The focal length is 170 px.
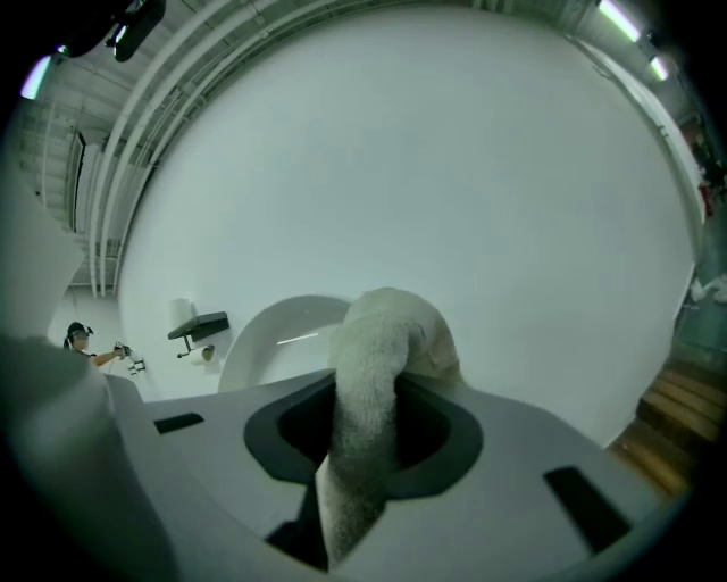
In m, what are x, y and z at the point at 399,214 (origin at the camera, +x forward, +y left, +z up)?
(0.308, -0.064, 0.142)

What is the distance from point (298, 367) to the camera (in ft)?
0.657

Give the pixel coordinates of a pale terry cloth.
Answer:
[391,331]

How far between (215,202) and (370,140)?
0.538 meters

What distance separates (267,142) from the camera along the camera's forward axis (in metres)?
0.388

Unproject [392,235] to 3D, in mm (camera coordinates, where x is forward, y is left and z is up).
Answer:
(312, -51, 100)

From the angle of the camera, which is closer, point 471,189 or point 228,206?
point 471,189

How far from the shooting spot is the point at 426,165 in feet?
0.966

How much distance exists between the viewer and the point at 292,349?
0.680ft

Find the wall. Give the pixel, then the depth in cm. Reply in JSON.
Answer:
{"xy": [454, 171], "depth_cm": 28.2}

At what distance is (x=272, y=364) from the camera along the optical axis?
0.209 m

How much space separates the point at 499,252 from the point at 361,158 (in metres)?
0.342

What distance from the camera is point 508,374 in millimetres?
266

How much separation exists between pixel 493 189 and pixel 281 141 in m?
0.558

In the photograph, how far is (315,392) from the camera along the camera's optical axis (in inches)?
2.79

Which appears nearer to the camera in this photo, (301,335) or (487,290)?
(301,335)

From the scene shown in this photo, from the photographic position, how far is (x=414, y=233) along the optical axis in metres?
0.303

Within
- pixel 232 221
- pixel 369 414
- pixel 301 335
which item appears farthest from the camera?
pixel 232 221

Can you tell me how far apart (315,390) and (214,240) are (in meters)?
0.614
